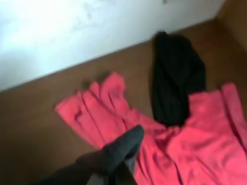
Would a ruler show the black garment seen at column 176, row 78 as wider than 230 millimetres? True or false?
false

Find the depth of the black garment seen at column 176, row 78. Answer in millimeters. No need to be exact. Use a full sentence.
The black garment seen at column 176, row 78 lies at roughly 499 millimetres from the camera.

